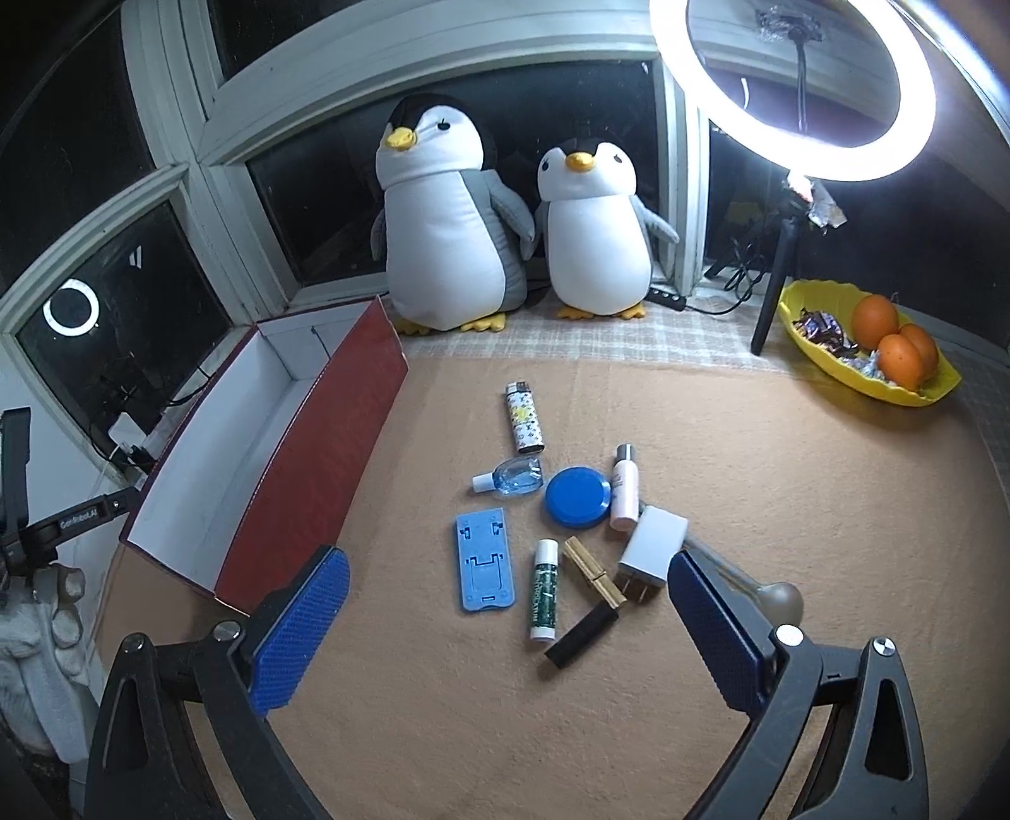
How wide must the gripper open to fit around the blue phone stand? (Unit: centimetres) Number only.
4
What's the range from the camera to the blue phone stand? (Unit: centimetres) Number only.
27
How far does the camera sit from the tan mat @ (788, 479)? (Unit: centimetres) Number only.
27
